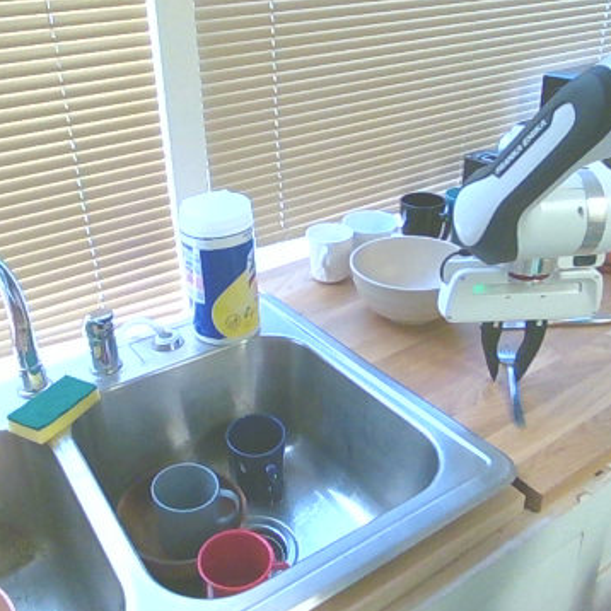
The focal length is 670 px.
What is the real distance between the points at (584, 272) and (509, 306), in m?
0.096
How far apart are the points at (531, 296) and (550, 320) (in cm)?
5.1
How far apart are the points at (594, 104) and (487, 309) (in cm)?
36.7
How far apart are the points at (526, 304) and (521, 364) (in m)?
0.107
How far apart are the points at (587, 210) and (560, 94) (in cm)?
15.7
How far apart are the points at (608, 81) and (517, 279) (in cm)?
33.8
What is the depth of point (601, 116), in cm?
52.8
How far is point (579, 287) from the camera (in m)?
0.836
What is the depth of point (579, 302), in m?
0.841
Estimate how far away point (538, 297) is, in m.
0.837
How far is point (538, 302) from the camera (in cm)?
84.0
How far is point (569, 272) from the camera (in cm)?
81.3
